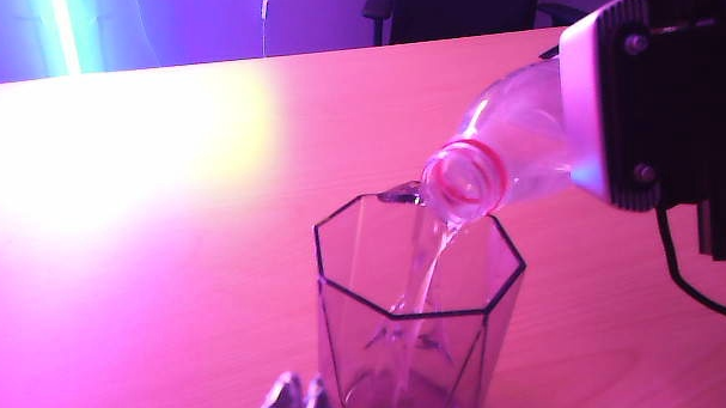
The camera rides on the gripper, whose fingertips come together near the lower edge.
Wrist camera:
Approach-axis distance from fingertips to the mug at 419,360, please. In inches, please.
Ignoring sideways offset, the mug at 419,360 is ahead of the fingertips along the gripper's axis by 2.8 inches.
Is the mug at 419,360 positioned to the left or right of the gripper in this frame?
To grasp the mug at 419,360, the jaws have to slide right.
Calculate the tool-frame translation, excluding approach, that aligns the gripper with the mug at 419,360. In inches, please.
The sideways and vertical offset from the gripper's axis to the mug at 419,360 is 1.2 inches to the right and 2.6 inches down.
